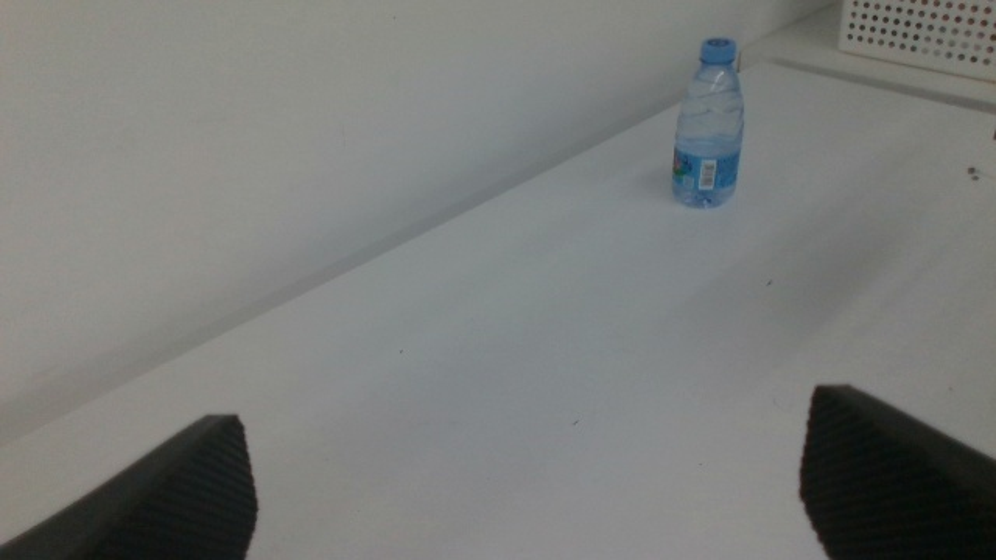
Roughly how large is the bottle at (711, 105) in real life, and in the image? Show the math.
Real size: about 16.6 cm
Edge pixels: (702, 208), (718, 37)
Size in pixels = sqrt((718 - 702)^2 + (208 - 37)^2) = 172 px
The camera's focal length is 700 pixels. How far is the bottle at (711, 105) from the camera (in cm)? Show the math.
Depth = focal length * real size / size in pixels = 700 * 16.6 / 172 = 67.6 cm
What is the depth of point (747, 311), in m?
0.600
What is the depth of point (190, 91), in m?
0.578
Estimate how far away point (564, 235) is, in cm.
71.2
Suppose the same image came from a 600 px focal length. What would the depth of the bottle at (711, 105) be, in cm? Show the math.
Depth = focal length * real size / size in pixels = 600 * 16.6 / 172 = 57.9 cm
